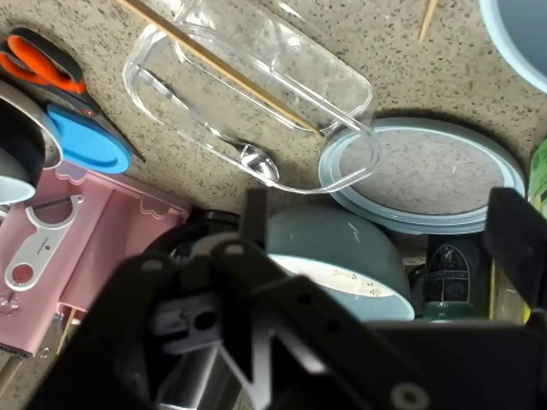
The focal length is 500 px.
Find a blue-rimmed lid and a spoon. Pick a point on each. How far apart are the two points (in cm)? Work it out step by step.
Blue-rimmed lid: pixel (424, 195), depth ≈ 51.0 cm
Spoon: pixel (255, 157), depth ≈ 50.8 cm
Gap across the image ≈ 17.7 cm
Depth gap = 51.0 - 50.8 = 0.2 cm
Distance = sqrt(gap across the image^2 + depth gap^2) = sqrt(17.7^2 + 0.2^2) = 17.7 cm
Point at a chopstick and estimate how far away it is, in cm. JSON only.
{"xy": [216, 61], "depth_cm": 33.2}
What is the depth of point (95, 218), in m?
0.64
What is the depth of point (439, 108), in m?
0.40
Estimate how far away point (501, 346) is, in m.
0.09
